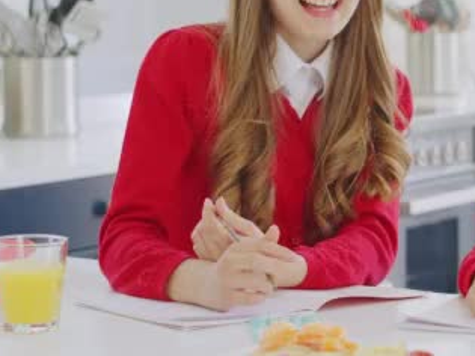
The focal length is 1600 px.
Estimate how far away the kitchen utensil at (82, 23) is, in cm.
353.1
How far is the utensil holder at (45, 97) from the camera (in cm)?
345.5
